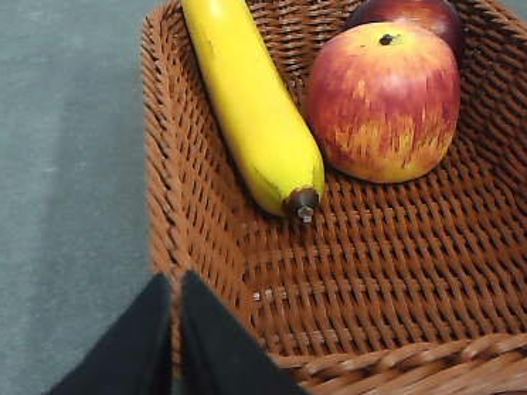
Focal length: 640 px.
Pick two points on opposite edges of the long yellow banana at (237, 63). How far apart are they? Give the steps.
Real size ≈ 3.8 cm
Endpoints: (204, 81), (267, 49)
Apparent size = √((267 - 204)² + (81 - 49)²) = 71 px
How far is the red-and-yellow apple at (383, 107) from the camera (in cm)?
30.4
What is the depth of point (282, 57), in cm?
40.3
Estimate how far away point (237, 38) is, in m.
0.342
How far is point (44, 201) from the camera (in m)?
0.344
